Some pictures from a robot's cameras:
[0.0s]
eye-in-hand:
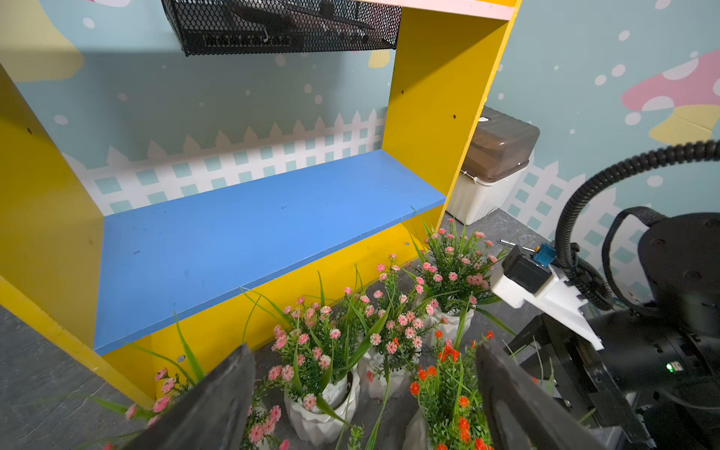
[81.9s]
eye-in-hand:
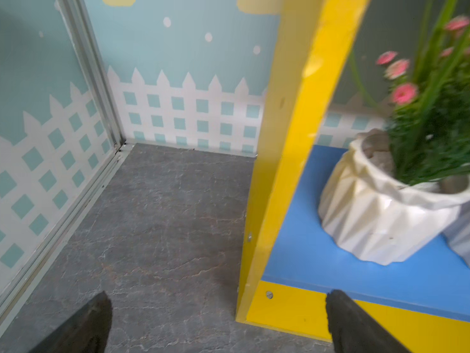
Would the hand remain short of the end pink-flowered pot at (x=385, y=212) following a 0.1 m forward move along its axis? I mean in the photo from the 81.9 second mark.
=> Nope
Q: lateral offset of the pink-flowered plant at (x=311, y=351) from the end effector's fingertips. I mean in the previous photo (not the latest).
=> About 0.047 m left, I think.
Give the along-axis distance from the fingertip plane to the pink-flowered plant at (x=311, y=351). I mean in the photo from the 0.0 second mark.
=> The pink-flowered plant at (x=311, y=351) is 0.091 m ahead.
